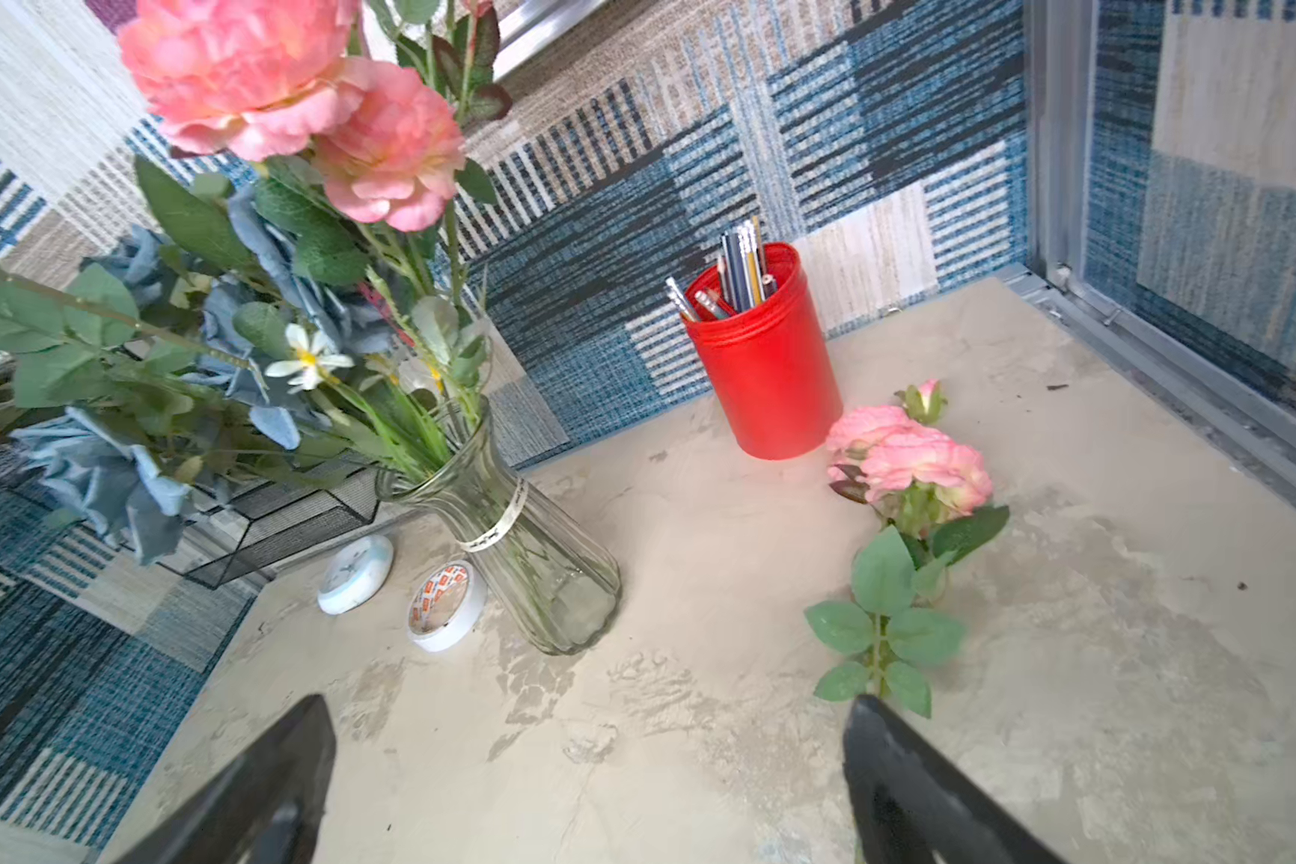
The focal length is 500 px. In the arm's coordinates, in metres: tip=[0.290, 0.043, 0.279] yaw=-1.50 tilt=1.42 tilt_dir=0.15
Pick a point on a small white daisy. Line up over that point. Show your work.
Small white daisy: pixel (305, 358)
Going straight down, the gripper lands: below the picture
Gap right in the picture: about -0.153 m
Gap up in the picture: about 0.190 m
Picture right, in the arm's axes = (cos(yaw), sin(yaw)) = (cos(-1.50), sin(-1.50)) = (0.071, -0.997)
Picture up, in the arm's axes = (-sin(yaw), cos(yaw)) = (0.997, 0.071)
Move = gap right * picture right + gap up * picture up = -0.153 * (0.071, -0.997) + 0.190 * (0.997, 0.071) = (0.179, 0.166) m
New position = tip + move = (0.290, 0.043) + (0.179, 0.166) = (0.469, 0.209) m
Length of the move = sqrt(0.179^2 + 0.166^2) = 0.244 m
Lined up before the move (within 0.02 m)? 0.244 >= 0.02, so no
